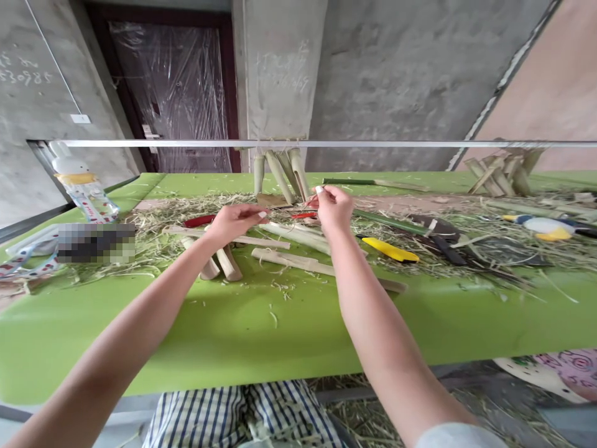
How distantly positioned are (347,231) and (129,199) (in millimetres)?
816

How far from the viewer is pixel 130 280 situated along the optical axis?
0.984ft

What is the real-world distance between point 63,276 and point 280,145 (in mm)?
709

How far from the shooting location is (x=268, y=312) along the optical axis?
0.285 meters

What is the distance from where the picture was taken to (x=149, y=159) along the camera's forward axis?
1.781 metres

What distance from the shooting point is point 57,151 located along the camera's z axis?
0.377 meters

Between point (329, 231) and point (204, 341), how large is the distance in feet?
0.902

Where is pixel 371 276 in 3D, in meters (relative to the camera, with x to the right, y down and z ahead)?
(0.099, 0.097, 0.298)

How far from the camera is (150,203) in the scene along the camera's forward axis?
0.655m

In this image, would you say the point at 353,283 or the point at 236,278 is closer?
the point at 353,283

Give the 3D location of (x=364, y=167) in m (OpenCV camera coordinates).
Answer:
(0.822, -0.956, 2.707)

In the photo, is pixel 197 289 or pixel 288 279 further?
pixel 288 279

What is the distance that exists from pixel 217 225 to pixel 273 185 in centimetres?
74.5

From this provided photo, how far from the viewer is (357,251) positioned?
12.30 inches

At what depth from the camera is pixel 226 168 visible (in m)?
1.997

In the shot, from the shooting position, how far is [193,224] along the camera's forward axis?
1.656 feet

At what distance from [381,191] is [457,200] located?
28.3 cm

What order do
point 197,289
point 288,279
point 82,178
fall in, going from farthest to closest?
1. point 82,178
2. point 288,279
3. point 197,289

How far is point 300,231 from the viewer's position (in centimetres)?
46.0

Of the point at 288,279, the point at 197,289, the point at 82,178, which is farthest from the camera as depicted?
the point at 82,178

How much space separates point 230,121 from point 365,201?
5.664ft

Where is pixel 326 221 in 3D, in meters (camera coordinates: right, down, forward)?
(0.043, -0.006, 0.335)

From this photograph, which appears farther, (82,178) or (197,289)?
(82,178)
